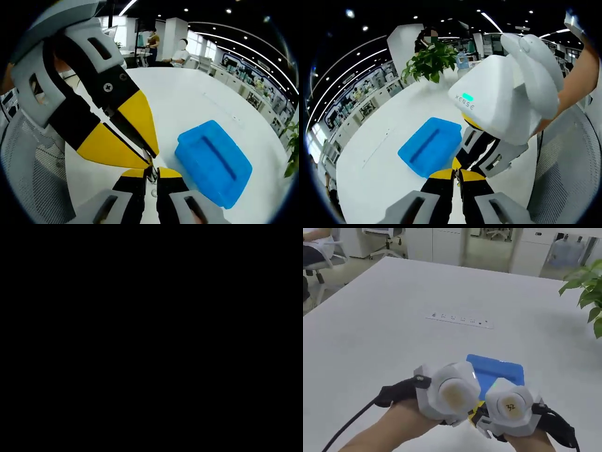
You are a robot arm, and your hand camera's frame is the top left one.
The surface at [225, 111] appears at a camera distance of 34.0cm.
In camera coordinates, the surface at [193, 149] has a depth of 19.8cm.
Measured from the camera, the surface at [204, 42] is 333.4cm away.
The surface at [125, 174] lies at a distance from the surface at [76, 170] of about 14.5cm.
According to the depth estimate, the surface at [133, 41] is 301.0cm from the camera.
